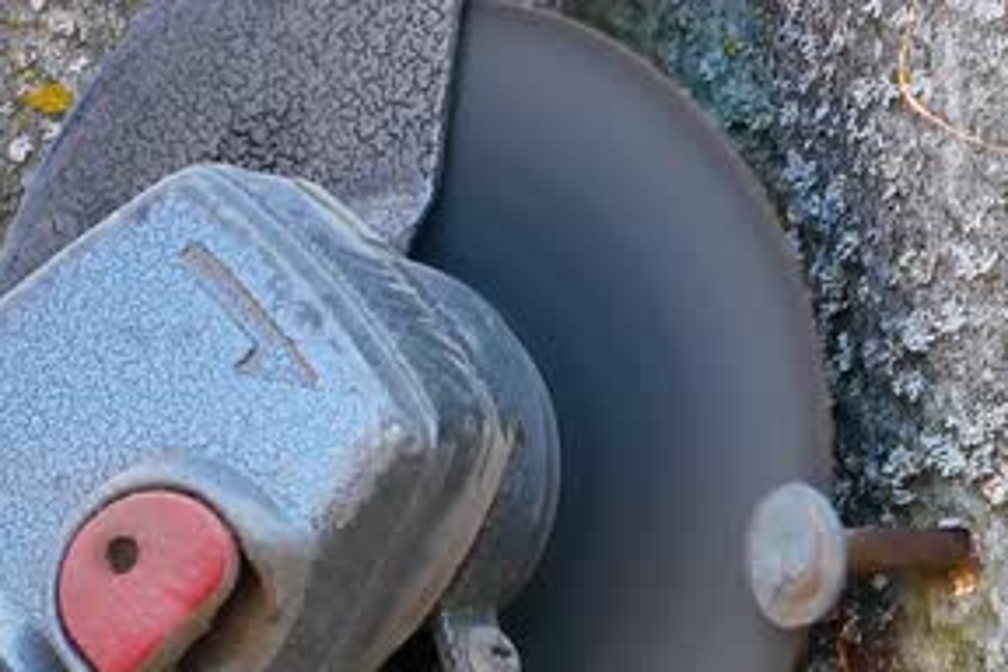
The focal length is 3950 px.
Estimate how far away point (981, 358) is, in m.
0.52
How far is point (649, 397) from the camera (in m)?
0.53
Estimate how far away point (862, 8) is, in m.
0.54
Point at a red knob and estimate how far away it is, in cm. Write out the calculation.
Pixel: (145, 582)
Edge pixels: (92, 663), (201, 502)
Size in the image = √((201 − 92)² + (663 − 502)²) = 194 px
Real size ≈ 2.3 cm
Distance from the camera = focal length × real size / size in the image = 3950 × 2.3 / 194 = 46.8 cm
